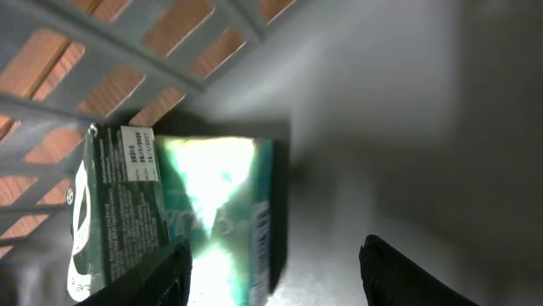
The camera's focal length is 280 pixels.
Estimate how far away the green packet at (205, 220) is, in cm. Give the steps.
Real span ≈ 4.4 cm
Edge pixels: (167, 220), (269, 222)
Apparent span = sqrt((269 - 167)^2 + (222 - 220)^2) = 102 px
Distance from the camera = focal length * real span / apparent span = 280 * 4.4 / 102 = 12.1 cm
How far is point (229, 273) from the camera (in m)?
0.11
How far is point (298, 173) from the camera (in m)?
0.12
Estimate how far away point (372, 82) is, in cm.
11.6
